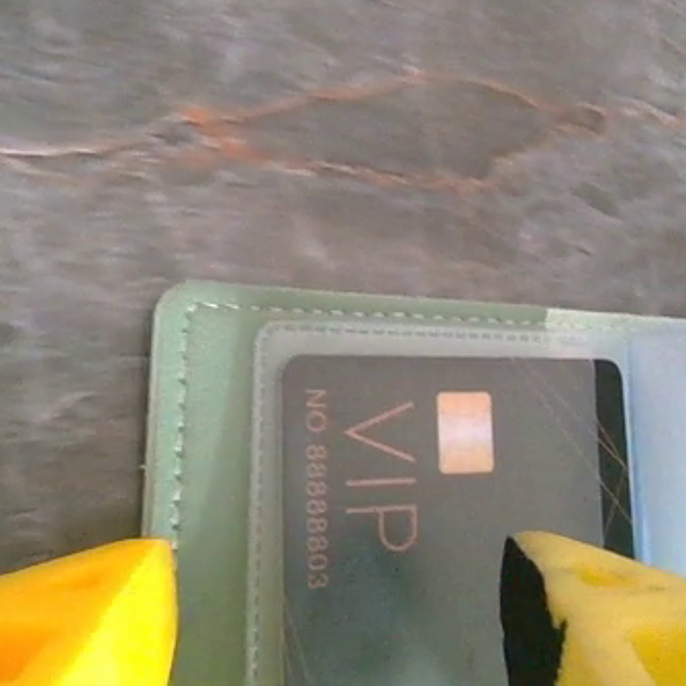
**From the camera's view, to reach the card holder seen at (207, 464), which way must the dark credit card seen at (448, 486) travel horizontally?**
left

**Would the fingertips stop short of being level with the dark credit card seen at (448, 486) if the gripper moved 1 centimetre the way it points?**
yes

